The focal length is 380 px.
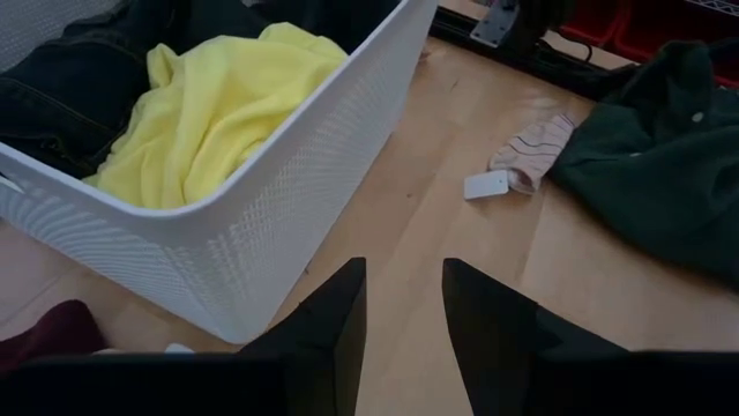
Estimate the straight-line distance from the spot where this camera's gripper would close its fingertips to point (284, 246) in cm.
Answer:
14.7

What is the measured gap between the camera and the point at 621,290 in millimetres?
387

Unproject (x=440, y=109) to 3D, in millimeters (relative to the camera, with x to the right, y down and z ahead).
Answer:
(96, -144, 527)

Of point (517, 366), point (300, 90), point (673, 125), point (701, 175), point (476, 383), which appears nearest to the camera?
point (517, 366)

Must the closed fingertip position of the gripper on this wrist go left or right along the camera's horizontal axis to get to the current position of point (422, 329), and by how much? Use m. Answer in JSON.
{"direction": "right", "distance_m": 0.034}

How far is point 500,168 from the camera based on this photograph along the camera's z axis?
17.93 inches

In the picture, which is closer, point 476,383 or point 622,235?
point 476,383

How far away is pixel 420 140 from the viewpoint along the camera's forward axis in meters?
0.481

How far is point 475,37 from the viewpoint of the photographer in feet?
2.050

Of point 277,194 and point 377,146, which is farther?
point 377,146

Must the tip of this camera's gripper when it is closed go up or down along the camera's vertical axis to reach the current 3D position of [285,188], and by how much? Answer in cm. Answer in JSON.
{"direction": "up", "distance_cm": 3.0}

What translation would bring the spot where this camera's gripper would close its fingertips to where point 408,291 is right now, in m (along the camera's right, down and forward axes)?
(0.024, 0.057, 0.243)

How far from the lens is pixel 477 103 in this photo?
547 mm

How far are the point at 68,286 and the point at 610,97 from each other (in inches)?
27.28

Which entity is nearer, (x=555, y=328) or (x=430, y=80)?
(x=555, y=328)

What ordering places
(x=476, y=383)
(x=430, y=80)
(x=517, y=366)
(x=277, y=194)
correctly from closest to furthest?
(x=517, y=366)
(x=476, y=383)
(x=277, y=194)
(x=430, y=80)

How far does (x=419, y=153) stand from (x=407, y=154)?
0.057 feet

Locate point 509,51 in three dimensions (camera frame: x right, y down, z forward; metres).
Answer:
(0.226, -0.263, 0.613)

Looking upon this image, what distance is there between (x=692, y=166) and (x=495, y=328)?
1.540 ft

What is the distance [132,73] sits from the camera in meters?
0.282

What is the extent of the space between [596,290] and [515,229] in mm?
100

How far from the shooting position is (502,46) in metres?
0.615

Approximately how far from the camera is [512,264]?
388 mm

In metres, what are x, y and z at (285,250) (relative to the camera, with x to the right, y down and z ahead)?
(-0.057, 0.026, 0.247)

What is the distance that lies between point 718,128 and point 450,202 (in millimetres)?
321

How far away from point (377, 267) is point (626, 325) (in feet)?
0.827

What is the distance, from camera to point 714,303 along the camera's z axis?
0.393 meters
